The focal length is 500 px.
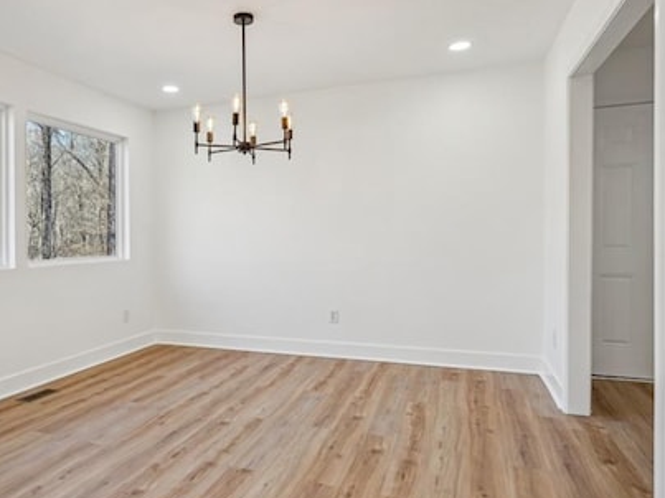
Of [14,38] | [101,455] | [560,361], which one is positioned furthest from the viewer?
[560,361]

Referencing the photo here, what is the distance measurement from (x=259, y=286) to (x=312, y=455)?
96.6 inches

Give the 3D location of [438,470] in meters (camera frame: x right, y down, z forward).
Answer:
(0.50, 1.09, 2.66)

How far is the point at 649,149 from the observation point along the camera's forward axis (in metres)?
4.34

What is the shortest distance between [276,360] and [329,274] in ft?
3.10

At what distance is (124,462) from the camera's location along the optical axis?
255 centimetres

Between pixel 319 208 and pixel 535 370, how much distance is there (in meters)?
2.28

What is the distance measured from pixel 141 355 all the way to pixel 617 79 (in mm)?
4835

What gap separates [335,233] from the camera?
15.7 ft

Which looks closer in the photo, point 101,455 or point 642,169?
point 101,455

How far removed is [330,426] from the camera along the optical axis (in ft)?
10.4

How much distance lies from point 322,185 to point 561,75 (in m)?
2.14

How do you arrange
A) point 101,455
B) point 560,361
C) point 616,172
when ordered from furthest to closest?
point 616,172
point 560,361
point 101,455

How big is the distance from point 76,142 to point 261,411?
2.94 metres

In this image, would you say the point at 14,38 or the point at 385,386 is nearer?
the point at 14,38

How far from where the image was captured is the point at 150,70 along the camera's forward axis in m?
3.86

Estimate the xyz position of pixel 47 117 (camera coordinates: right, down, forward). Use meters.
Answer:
(-2.41, -1.10, 3.82)

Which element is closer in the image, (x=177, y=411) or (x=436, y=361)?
(x=177, y=411)

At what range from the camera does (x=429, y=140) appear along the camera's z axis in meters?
4.56

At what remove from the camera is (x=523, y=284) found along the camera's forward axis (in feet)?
14.6

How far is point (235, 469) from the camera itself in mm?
2557

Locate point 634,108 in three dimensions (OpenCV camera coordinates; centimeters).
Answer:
(239, -116, 433)

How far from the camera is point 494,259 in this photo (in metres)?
4.50
